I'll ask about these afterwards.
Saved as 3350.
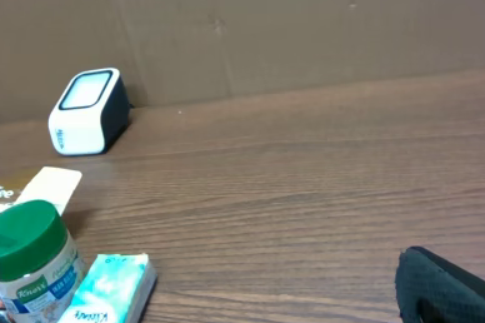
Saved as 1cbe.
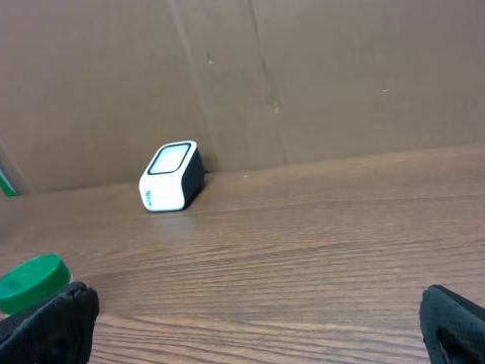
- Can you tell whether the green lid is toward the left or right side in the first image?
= left
